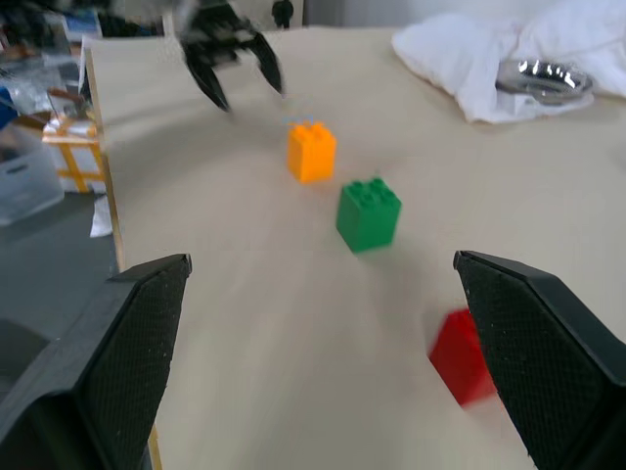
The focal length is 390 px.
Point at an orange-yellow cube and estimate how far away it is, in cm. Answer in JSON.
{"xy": [311, 142], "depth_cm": 32.9}
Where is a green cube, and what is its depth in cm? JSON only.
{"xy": [368, 212], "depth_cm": 25.6}
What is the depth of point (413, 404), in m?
0.196
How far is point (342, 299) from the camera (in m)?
0.252
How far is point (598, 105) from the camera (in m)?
0.542
